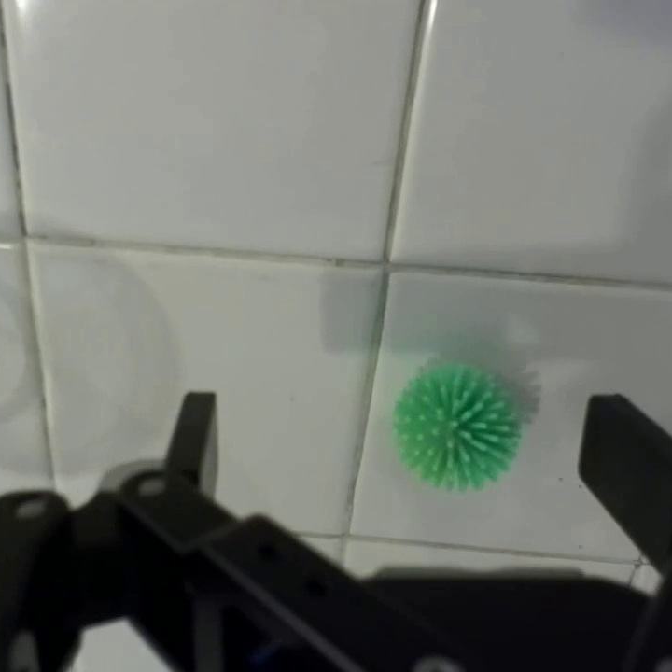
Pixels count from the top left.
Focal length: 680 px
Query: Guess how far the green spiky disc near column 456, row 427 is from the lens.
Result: ~21.5 cm
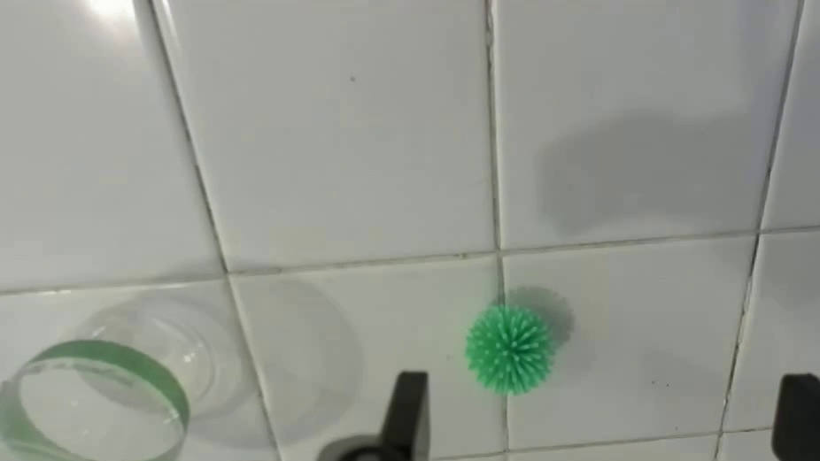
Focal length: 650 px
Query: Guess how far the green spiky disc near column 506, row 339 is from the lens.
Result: ~27.3 cm
